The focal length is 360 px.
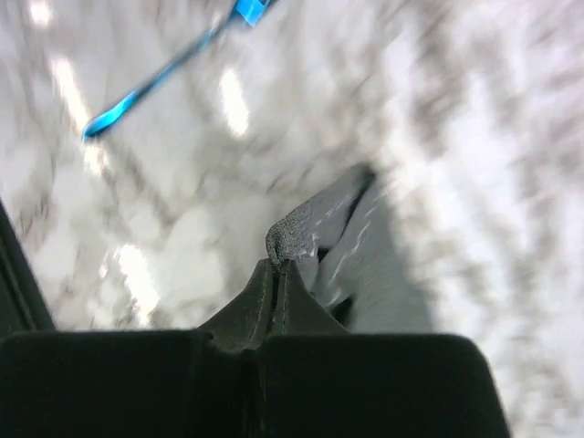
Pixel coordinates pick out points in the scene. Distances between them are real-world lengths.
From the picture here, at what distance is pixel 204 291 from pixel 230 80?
0.190 meters

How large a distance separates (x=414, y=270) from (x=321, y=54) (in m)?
0.238

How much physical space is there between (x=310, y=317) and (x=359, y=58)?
313 mm

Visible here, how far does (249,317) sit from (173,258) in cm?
25.2

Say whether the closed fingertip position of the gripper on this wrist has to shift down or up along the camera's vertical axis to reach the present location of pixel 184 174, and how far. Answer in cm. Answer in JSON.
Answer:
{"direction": "up", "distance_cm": 6.0}

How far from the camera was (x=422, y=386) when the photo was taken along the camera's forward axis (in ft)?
0.100

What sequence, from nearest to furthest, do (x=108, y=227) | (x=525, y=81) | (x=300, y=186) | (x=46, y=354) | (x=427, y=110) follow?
(x=46, y=354) → (x=108, y=227) → (x=300, y=186) → (x=427, y=110) → (x=525, y=81)

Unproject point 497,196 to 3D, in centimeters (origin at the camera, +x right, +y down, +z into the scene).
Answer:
(22.8, -2.7, 39.9)

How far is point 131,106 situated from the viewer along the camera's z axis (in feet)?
0.967

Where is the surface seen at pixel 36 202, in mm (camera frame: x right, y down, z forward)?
(-208, -15, 286)

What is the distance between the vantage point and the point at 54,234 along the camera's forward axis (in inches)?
11.52

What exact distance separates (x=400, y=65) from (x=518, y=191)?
20.1 cm

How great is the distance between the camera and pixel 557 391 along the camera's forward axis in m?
0.463

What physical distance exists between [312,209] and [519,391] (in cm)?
36.6

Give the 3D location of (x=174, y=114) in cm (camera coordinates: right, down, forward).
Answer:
(-10.2, -9.1, 30.4)

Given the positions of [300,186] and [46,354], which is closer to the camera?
[46,354]

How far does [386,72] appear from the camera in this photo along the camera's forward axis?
347mm

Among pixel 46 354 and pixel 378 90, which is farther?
pixel 378 90

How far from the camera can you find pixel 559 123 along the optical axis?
0.409 metres

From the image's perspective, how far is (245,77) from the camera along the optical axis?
0.315 m

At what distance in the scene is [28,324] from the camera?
297mm

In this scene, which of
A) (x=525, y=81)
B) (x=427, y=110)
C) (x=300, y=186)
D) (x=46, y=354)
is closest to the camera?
(x=46, y=354)

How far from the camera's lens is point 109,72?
0.288 metres

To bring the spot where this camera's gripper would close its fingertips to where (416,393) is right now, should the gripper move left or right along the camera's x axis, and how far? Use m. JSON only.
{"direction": "right", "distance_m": 0.016}

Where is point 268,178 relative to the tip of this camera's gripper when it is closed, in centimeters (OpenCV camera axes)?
(-1.8, -5.9, 18.2)

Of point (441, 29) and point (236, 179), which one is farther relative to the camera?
point (441, 29)

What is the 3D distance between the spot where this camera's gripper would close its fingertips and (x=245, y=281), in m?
0.197
